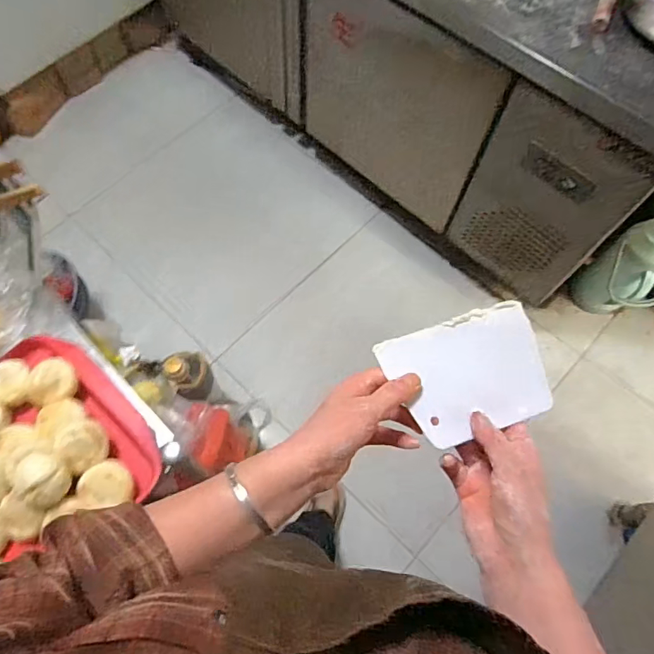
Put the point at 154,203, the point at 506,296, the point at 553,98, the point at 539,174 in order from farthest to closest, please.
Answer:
the point at 154,203, the point at 506,296, the point at 539,174, the point at 553,98

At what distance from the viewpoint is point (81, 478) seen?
57.3cm

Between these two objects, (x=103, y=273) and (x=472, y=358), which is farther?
(x=103, y=273)

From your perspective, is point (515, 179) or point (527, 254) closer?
point (515, 179)

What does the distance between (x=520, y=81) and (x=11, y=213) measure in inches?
45.03

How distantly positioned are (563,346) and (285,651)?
1590mm

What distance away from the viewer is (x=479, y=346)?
42.2cm

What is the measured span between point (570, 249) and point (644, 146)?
0.310 metres

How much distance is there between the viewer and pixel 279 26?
1.479m

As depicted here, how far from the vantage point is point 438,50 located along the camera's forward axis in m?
1.180

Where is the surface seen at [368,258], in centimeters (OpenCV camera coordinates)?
(13.6, -23.9, 175.3)

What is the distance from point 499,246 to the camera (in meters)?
1.401

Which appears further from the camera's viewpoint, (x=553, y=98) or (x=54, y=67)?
(x=54, y=67)

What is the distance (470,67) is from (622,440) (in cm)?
112.9

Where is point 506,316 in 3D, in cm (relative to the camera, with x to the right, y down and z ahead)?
(15.0, -0.8, 43.4)

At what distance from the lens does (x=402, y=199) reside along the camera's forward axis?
5.241 feet

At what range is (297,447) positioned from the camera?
1.173 feet

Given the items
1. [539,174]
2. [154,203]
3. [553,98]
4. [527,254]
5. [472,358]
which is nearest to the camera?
[472,358]

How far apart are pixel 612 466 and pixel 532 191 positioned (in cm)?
84.6

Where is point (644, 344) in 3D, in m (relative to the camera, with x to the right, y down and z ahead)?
(0.933, 0.057, 1.562)

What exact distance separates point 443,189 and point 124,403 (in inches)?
43.58

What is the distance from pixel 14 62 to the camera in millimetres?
1709

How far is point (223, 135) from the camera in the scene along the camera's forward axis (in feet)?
6.207
